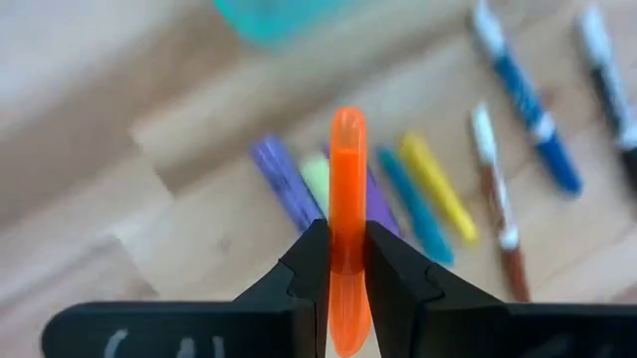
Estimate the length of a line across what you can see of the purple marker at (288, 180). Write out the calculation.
Actual size ≈ 1.6 cm
Edge pixels: (274, 190), (299, 174)
Size in the image = √((299 − 274)² + (190 − 174)²) = 30 px
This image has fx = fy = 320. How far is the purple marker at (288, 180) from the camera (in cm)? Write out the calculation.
Depth = focal length × actual size ÷ size in the image = 320 × 1.6 ÷ 30 = 17.1 cm
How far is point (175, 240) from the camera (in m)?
0.18
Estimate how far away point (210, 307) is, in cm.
3.5
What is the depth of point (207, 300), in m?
0.20
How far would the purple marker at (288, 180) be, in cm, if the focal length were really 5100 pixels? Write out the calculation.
Depth = focal length × actual size ÷ size in the image = 5100 × 1.6 ÷ 30 = 272.0 cm
